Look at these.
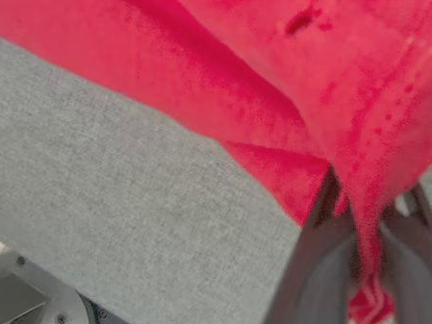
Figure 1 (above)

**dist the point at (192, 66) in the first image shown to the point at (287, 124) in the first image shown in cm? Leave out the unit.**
3.8

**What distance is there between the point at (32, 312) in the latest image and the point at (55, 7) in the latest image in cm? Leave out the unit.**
39.3

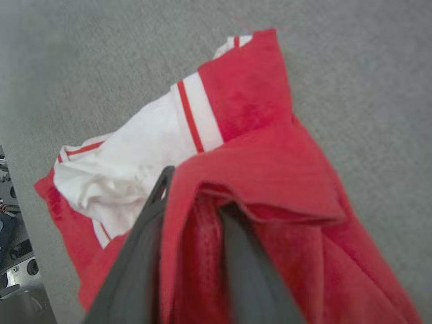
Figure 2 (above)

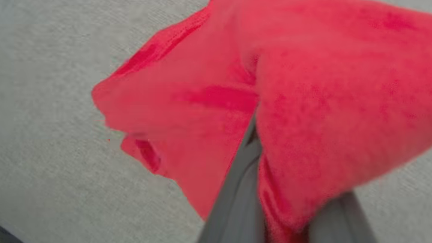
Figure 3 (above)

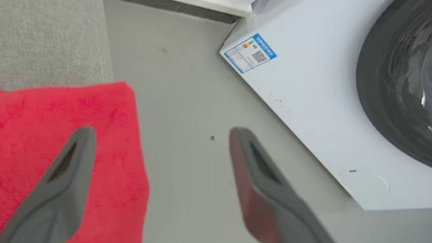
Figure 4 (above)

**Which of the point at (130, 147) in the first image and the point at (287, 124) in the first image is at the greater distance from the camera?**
point at (130, 147) in the first image

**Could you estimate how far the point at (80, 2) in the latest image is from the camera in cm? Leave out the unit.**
23.3

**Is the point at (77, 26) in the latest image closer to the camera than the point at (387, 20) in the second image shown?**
No.

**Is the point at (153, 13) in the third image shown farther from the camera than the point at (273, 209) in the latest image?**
Yes.

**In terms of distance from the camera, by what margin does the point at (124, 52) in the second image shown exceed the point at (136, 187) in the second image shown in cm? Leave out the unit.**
3.6

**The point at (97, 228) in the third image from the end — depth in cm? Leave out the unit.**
12.8

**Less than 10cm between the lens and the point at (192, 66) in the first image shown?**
No.

